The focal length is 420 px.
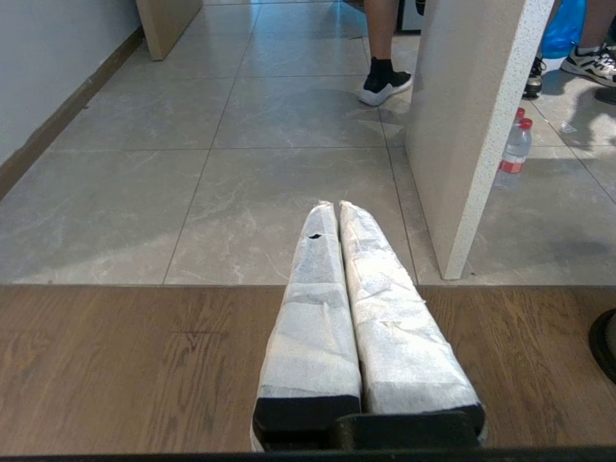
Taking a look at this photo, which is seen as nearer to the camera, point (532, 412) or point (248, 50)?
point (532, 412)

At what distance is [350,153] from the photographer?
1405 millimetres

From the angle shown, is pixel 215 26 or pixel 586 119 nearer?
pixel 586 119

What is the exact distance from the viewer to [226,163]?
137.1 cm

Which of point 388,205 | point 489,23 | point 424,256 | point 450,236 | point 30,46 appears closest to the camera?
point 489,23

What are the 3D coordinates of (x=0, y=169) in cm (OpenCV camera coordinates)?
(-93.6, -18.7, 125.2)

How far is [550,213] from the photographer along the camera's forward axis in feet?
3.80

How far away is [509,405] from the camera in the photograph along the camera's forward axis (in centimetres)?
77.0

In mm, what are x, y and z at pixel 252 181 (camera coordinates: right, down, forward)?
(-172, -153, 1295)

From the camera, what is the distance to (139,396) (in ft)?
2.58

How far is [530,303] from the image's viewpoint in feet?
3.08

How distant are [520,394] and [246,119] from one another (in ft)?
4.14

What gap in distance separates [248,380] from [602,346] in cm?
70.0

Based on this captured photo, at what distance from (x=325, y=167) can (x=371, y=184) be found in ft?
0.54

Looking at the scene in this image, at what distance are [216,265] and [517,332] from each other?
696mm

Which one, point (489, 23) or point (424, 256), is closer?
point (489, 23)

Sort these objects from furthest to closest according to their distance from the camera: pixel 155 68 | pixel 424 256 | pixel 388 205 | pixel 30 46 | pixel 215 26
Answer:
pixel 215 26 > pixel 155 68 > pixel 30 46 > pixel 388 205 > pixel 424 256

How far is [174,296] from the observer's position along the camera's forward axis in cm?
96.5

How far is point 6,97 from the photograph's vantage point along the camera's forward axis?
128.7cm

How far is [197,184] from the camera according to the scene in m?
1.29

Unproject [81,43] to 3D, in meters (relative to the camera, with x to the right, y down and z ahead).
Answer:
(-0.933, -0.775, 1.711)

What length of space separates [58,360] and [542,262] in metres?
1.11

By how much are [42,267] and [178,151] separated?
1.904 ft
